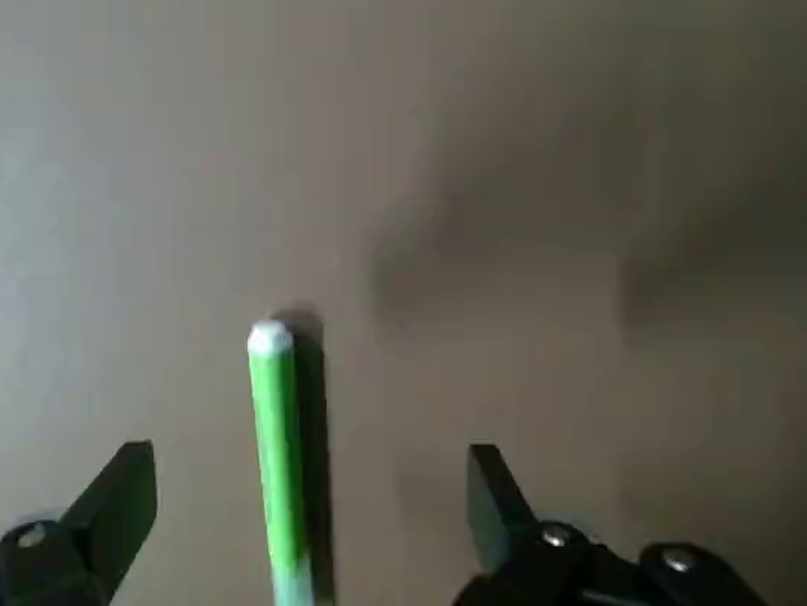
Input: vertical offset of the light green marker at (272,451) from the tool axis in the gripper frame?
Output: 0.8 in down
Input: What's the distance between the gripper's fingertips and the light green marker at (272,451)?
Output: 2.0 in
